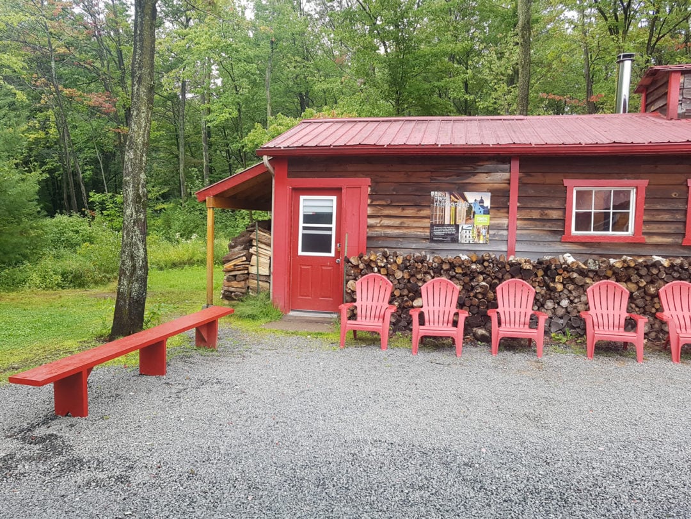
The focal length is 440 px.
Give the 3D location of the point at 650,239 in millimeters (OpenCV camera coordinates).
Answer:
(4524, -290, 6504)

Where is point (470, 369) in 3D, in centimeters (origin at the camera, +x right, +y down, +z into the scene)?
(141, 124, 495)

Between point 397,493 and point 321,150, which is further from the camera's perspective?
point 321,150

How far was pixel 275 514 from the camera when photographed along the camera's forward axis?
2316mm

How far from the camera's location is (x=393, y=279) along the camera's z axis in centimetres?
636

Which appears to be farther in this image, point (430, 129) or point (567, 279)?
point (430, 129)

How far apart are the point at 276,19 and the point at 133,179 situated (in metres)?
17.6

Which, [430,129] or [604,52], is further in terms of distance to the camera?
[604,52]

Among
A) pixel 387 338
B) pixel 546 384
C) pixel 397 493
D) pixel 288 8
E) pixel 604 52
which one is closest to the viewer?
pixel 397 493

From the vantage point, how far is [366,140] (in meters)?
7.05

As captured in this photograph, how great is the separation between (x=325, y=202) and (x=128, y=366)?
12.7 feet

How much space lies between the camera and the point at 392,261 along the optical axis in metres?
6.36

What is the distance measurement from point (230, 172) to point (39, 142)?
865cm

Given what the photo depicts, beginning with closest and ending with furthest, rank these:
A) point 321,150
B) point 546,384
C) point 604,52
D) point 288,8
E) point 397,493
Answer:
point 397,493, point 546,384, point 321,150, point 604,52, point 288,8

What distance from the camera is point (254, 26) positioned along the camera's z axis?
35.5 ft

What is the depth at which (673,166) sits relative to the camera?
21.1 ft

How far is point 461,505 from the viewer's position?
2406mm

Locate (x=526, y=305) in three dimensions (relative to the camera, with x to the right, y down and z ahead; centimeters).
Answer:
(237, 60, 573)

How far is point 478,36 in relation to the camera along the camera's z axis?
17.5 meters

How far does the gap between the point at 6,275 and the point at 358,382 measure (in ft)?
31.0

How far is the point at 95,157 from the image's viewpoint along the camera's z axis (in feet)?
73.3

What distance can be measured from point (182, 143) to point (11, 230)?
1122cm

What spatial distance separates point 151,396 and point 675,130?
8.18 metres
